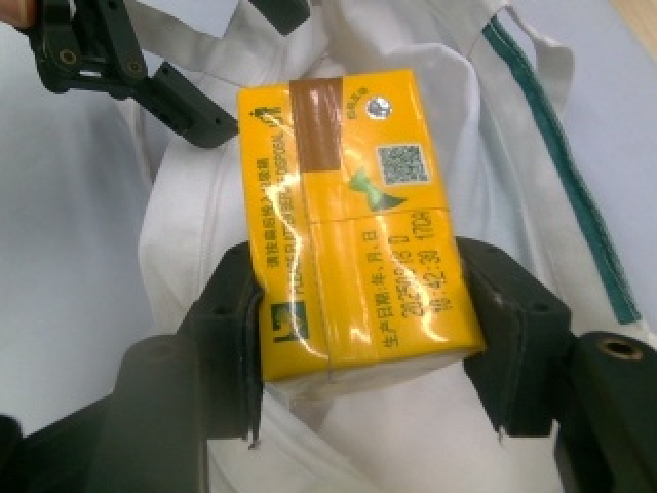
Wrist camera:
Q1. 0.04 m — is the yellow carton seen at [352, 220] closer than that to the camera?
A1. No

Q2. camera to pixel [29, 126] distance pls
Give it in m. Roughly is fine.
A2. ~0.32 m

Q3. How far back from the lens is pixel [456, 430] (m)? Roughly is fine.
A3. ~0.22 m

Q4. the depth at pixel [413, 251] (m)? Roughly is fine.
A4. ~0.08 m

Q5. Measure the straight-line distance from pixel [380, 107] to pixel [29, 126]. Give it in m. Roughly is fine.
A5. ~0.33 m

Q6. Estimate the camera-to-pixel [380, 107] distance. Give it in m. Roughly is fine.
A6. ~0.09 m

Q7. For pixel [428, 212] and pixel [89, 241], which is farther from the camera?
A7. Pixel [89, 241]

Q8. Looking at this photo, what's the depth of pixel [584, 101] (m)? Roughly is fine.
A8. ~0.33 m

